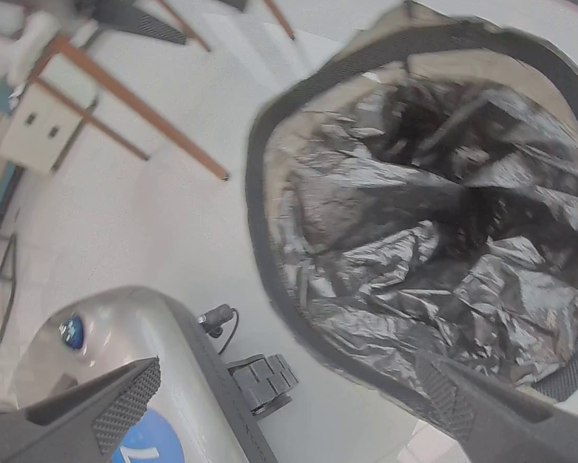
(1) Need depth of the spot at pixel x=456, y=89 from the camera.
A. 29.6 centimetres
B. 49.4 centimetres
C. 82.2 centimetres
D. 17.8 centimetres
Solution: D.
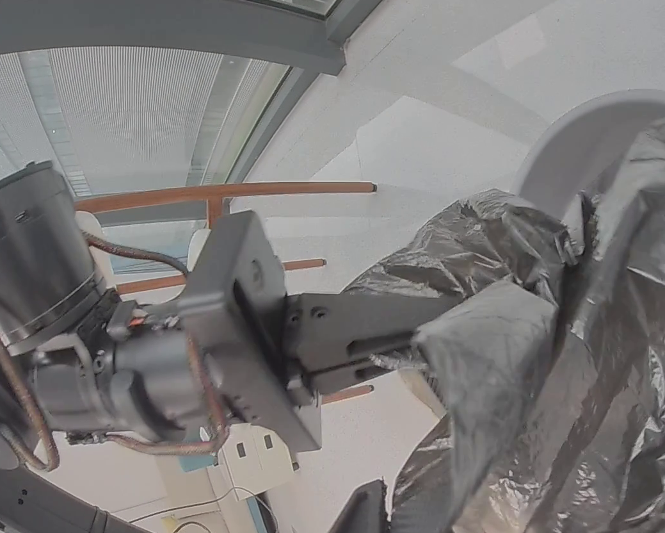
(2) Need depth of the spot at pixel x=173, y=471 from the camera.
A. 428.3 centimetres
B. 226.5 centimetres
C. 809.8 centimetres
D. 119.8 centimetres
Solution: B.
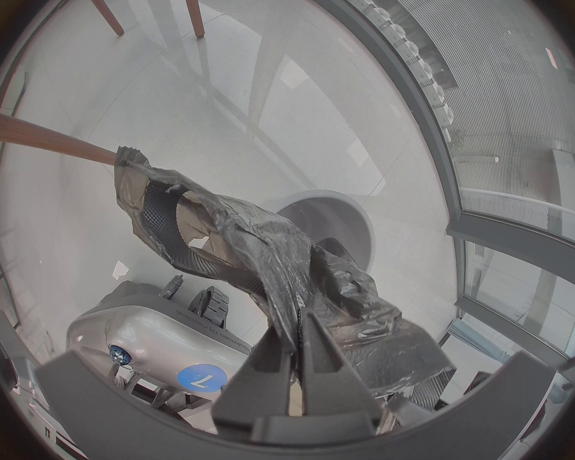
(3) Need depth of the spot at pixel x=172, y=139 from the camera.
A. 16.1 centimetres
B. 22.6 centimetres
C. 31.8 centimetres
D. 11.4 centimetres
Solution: C.
